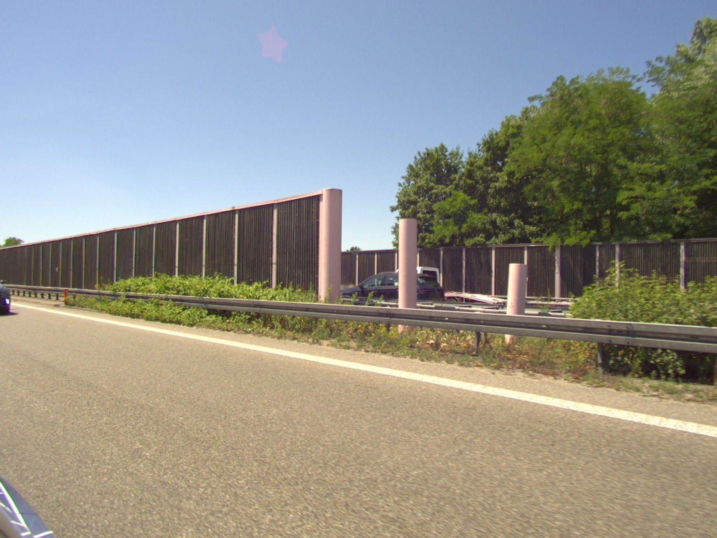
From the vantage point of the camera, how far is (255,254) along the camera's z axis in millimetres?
13981

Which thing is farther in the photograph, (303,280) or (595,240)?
(595,240)

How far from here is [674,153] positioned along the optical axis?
24.2 metres

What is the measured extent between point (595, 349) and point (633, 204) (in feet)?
72.4

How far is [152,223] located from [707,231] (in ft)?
89.4

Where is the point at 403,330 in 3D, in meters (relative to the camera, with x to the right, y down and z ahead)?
(0.89, 1.17, 9.04)

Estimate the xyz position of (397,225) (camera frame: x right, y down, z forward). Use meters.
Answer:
(0.86, -0.93, 10.09)

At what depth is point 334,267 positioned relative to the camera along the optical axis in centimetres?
1168

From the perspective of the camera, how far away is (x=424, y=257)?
3260 centimetres

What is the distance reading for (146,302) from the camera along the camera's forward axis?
51.0 feet

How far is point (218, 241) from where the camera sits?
50.6 ft

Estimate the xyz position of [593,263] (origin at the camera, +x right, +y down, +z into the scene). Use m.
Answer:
(13.37, -0.28, 25.70)

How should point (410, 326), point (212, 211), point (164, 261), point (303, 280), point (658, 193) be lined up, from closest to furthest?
1. point (410, 326)
2. point (303, 280)
3. point (212, 211)
4. point (164, 261)
5. point (658, 193)

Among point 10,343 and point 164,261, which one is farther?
point 164,261

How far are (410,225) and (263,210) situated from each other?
5596 millimetres

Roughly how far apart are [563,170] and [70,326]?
26.9 metres

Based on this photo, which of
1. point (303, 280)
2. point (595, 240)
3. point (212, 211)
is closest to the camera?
point (303, 280)

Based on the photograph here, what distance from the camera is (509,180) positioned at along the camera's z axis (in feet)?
95.9

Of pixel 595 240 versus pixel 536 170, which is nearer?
pixel 595 240

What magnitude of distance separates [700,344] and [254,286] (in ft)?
36.7

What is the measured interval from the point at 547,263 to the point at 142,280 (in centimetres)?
2142

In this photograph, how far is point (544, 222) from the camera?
30.4 meters

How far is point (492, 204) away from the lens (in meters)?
30.0
